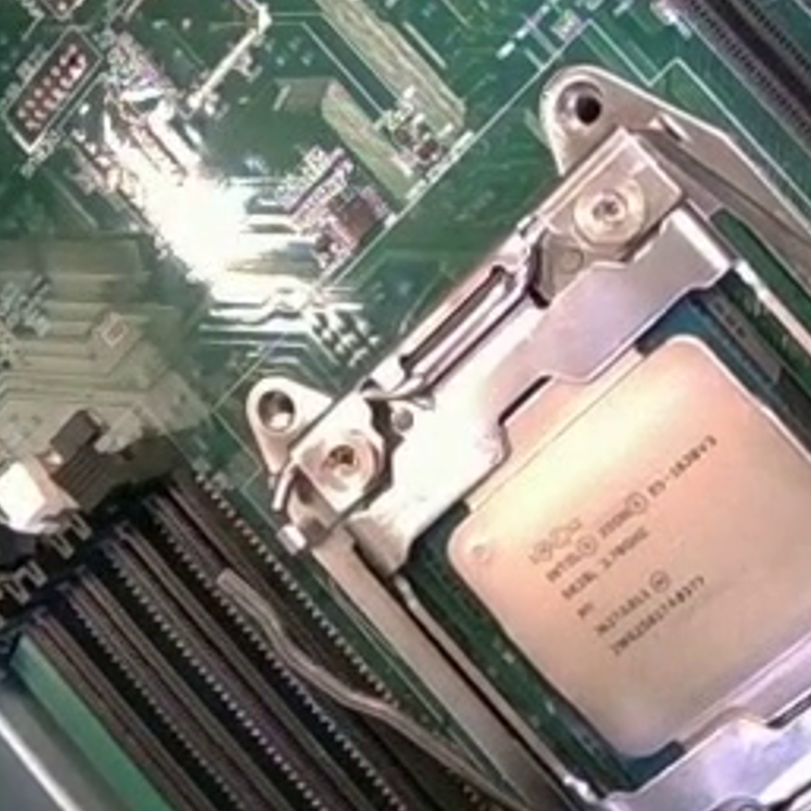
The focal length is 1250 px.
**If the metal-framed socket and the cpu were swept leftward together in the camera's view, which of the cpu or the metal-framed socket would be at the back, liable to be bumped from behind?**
the cpu

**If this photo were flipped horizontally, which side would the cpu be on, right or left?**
left

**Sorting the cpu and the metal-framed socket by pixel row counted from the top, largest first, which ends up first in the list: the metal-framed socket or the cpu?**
the cpu

